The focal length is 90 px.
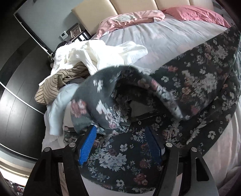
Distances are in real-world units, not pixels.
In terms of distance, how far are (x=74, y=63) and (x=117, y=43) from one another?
283 millimetres

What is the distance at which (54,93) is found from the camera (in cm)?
23.4

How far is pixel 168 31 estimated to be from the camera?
31.4 cm

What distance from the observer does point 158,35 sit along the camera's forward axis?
325mm

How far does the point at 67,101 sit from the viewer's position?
21.0 centimetres

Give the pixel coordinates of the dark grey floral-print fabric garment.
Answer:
(195, 72)

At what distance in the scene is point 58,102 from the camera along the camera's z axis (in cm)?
19.5

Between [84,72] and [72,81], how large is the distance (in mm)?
49

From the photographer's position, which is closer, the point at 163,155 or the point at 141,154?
the point at 163,155

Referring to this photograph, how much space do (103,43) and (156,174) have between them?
40.8 cm

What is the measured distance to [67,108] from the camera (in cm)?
19.8

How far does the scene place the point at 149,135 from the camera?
9.3 centimetres

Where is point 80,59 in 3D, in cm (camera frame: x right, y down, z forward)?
(-11.9, -13.3, 23.7)

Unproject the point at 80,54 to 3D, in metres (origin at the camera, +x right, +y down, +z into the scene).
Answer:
(-0.122, -0.149, 0.237)

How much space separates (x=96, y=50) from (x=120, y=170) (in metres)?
0.31

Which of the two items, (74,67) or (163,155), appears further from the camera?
(74,67)

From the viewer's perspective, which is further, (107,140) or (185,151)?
(107,140)

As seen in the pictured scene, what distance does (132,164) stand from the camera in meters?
0.15
